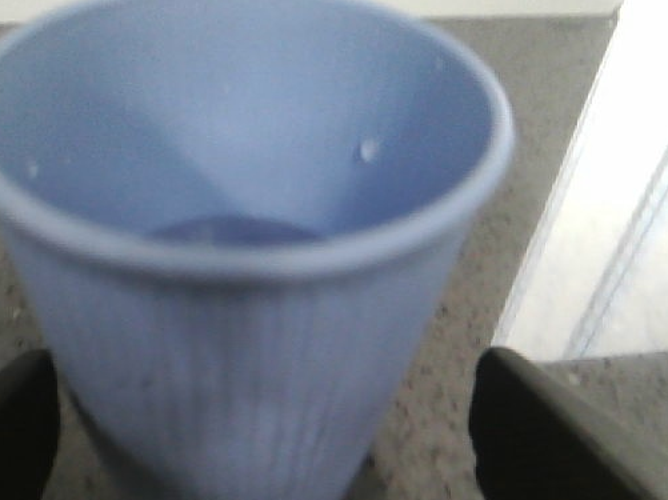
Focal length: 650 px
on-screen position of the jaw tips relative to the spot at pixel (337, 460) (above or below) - above
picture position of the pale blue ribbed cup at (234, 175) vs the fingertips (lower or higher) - higher
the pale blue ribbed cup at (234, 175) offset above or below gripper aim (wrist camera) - 2.7 centimetres up
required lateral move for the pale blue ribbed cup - left
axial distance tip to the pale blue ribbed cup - 4.7 centimetres
